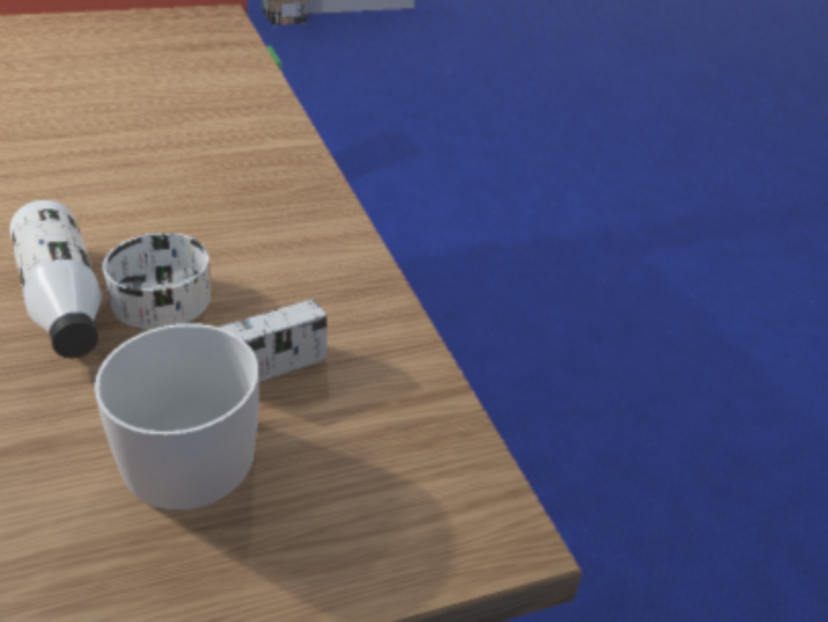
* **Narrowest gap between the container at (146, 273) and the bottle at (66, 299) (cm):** 0.6
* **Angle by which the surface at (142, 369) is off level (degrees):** 87
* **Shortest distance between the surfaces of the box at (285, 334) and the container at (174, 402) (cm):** 1.4
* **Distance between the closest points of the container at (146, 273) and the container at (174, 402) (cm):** 8.1
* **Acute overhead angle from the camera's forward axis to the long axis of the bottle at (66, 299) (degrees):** 33
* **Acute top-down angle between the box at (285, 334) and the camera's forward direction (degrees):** 54
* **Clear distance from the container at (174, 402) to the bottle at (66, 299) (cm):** 6.6
